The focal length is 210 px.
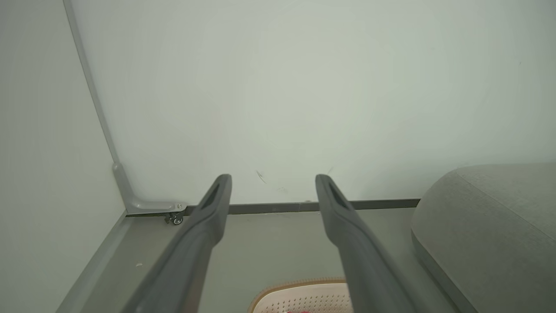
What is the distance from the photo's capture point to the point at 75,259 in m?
0.512

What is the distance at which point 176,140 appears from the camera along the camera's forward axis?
2.322ft

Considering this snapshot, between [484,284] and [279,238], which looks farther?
[279,238]

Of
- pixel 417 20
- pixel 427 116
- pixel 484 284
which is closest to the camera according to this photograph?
pixel 484 284

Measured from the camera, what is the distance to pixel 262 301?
0.424 m

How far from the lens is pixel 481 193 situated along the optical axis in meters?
0.466

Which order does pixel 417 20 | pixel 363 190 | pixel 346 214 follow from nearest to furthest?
pixel 346 214 → pixel 417 20 → pixel 363 190

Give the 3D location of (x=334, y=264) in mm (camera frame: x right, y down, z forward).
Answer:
(179, 352, 665)

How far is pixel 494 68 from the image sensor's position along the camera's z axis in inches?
26.44

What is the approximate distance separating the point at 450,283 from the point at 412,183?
1.394ft

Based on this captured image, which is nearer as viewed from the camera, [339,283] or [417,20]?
[339,283]

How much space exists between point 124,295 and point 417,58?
109.0cm

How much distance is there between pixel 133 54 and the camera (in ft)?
1.929

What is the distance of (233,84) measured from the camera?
0.647 m

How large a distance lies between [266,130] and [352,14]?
41.9cm

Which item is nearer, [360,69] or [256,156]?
[360,69]

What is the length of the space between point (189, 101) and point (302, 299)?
0.610m

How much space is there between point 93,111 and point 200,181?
38.8 centimetres

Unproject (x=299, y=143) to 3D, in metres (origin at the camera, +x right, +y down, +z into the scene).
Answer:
(0.080, -0.030, 0.751)

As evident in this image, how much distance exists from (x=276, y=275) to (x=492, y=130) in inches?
37.73

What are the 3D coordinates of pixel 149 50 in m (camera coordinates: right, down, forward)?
(-0.360, -0.288, 0.588)

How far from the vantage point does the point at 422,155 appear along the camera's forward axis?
813 mm

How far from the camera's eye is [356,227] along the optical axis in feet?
0.223
